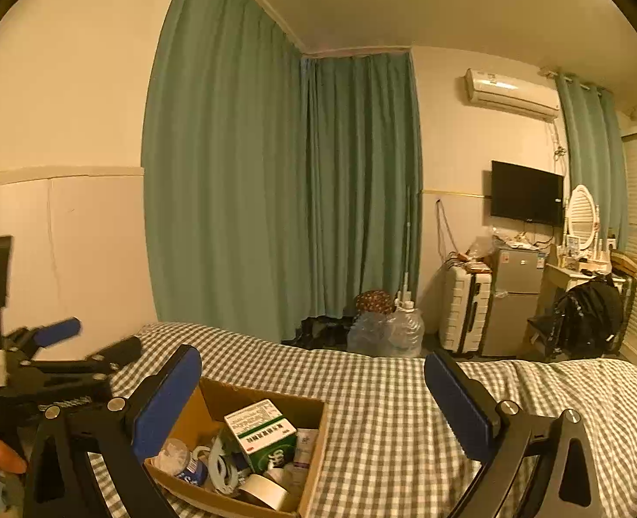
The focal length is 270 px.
**Is it more than 0.6 meters from the camera to the spot at pixel 304,456?**
No

**Give an estimate of the distance between the spot at pixel 304,456 and the spot at pixel 455,377. Reply in plain English.**
Between the spot at pixel 304,456 and the spot at pixel 455,377, the distance is 0.30 meters.

**Compare the spot at pixel 429,148 with the spot at pixel 272,181: which one is closer to the camera? Reply in plain English.**
In the comparison between the spot at pixel 429,148 and the spot at pixel 272,181, the closer to the camera is the spot at pixel 272,181.

